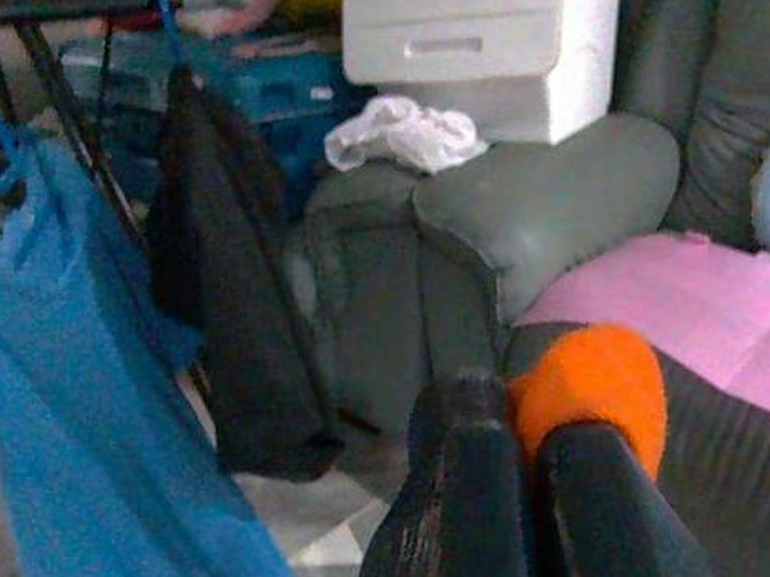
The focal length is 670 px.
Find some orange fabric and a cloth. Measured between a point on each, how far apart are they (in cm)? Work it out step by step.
Orange fabric: pixel (599, 374), depth ~ 8.5 cm
Cloth: pixel (429, 138), depth ~ 99.8 cm
Offset in the image plane ~ 35.0 cm
Depth offset = 99.8 - 8.5 = 91.3 cm
Total distance = sqrt(offset in the image plane**2 + depth offset**2) = sqrt(35.0**2 + 91.3**2) = 97.8 cm
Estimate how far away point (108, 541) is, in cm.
61.9
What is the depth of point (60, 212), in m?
0.62
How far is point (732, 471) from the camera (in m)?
0.83
